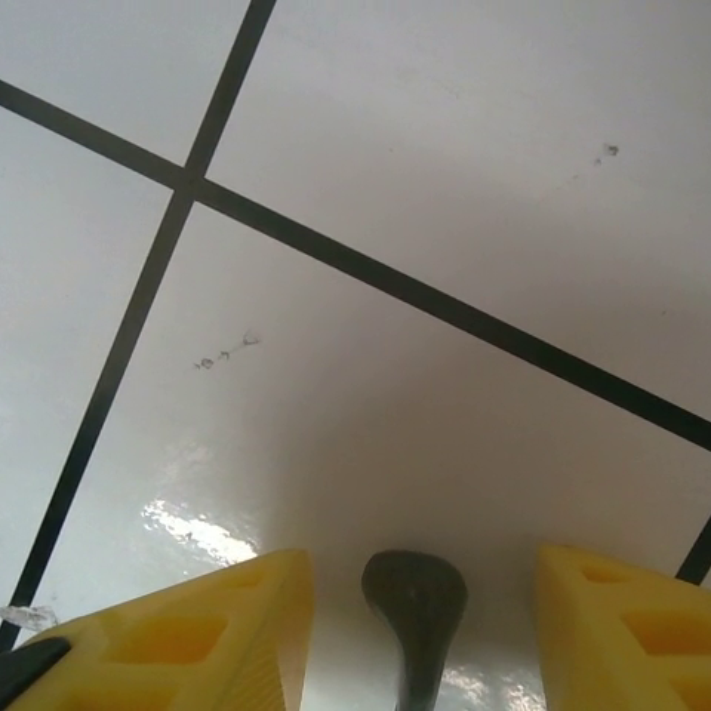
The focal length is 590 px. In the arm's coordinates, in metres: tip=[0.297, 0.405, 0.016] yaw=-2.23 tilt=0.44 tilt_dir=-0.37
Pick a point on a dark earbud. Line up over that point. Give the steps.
Dark earbud: at (414, 597)
Spot straight below the gripper: (421, 577)
Offset right in the picture ≈ 0.000 m
Offset up in the picture ≈ -0.001 m
Picture right, in the arm's axes = (cos(yaw), sin(yaw)) = (cos(-2.23), sin(-2.23)) = (-0.612, -0.790)
Picture up, in the arm's axes = (-sin(yaw), cos(yaw)) = (0.790, -0.612)
Move = offset right · picture right + offset up · picture up = 0.000 · (-0.612, -0.790) + (-0.001) · (0.790, -0.612) = (-0.001, 0.001) m
New position = tip + move = (0.297, 0.405) + (-0.001, 0.001) = (0.296, 0.406) m
Length of the move = √((-0.001)² + 0.001²) = 0.001 m
Lined up before the move (within 0.02 m)? 0.001 < 0.02, so yes
